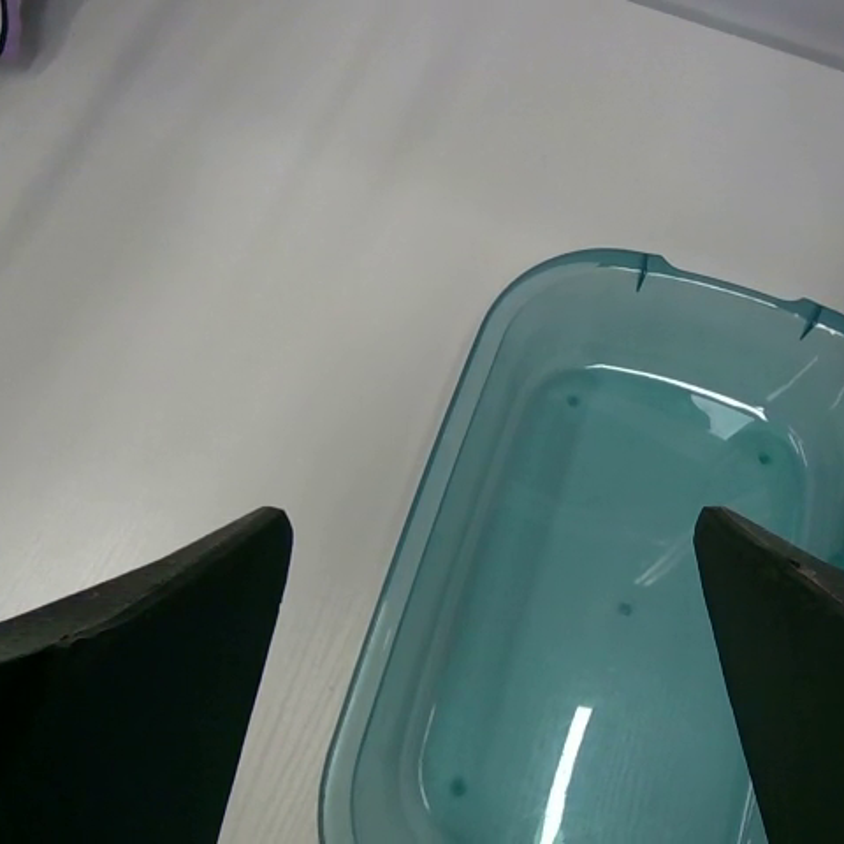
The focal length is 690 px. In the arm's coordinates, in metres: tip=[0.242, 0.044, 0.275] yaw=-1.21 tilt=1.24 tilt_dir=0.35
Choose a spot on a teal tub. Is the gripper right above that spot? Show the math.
Teal tub: pixel (454, 440)
Going straight down, the gripper lands at: (474, 628)
Gap right in the image ~ -0.013 m
Gap up in the image ~ 0.086 m
Image right, in the arm's axes = (cos(yaw), sin(yaw)) = (cos(-1.21), sin(-1.21)) = (0.353, -0.936)
Image up, in the arm's axes = (-sin(yaw), cos(yaw)) = (0.936, 0.353)
Move = gap right * image right + gap up * image up = -0.013 * (0.353, -0.936) + 0.086 * (0.936, 0.353) = (0.076, 0.043) m
New position = tip + move = (0.242, 0.044) + (0.076, 0.043) = (0.318, 0.087) m
Length of the move = sqrt(0.076**2 + 0.043**2) = 0.087 m
Lined up (within 0.02 m)? 0.087 >= 0.02, so no
